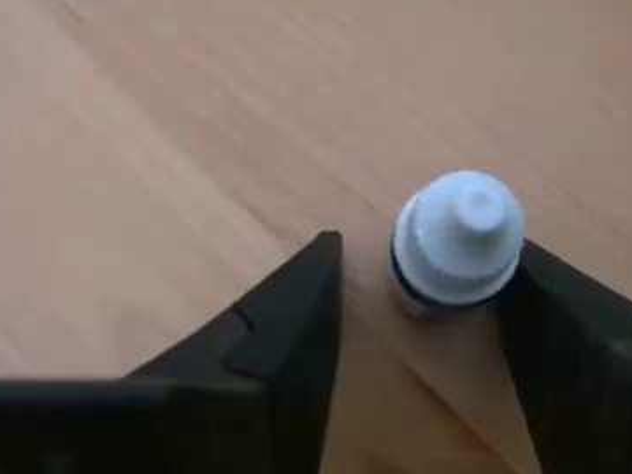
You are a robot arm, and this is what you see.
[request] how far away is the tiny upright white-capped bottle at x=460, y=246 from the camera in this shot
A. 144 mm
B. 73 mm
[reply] B
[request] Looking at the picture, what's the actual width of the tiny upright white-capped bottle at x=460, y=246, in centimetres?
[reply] 1.9 cm
